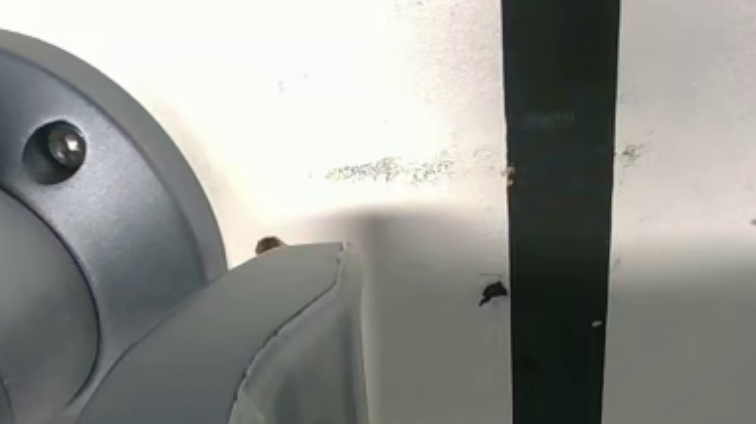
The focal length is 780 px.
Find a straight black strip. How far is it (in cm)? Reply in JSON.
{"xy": [563, 183], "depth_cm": 15.1}
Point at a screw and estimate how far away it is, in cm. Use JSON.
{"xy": [66, 145], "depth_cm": 15.8}
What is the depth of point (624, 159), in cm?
14.6
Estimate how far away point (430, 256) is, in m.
0.167
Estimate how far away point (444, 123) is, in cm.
15.1
